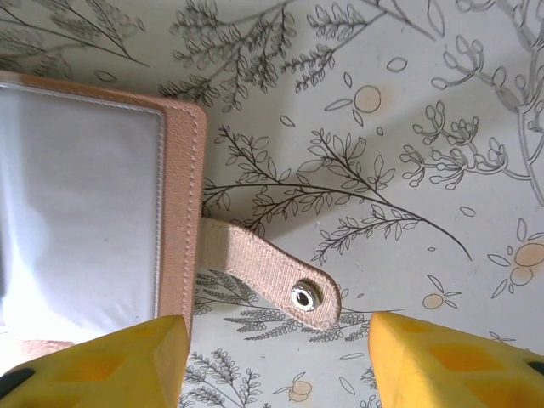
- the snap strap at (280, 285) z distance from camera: 11 cm
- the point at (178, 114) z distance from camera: 10 cm
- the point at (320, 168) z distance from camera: 12 cm
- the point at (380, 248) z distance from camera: 13 cm
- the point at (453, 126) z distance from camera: 11 cm
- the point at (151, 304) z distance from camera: 13 cm
